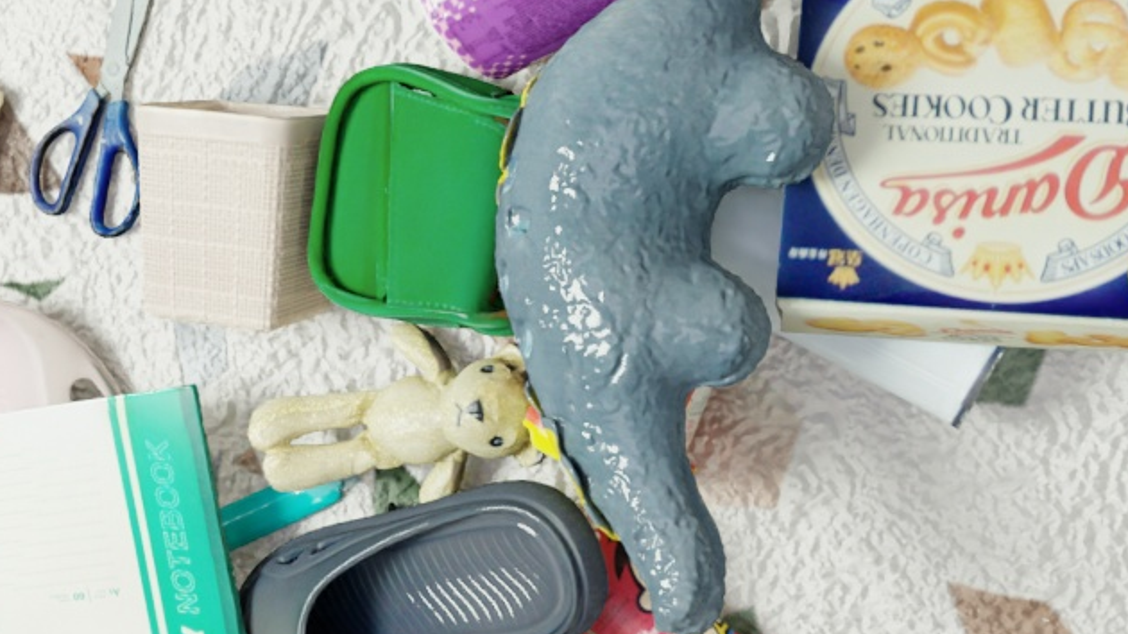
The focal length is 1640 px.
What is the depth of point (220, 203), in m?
0.82
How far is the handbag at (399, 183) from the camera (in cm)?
83.1
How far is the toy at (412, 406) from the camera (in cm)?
85.8
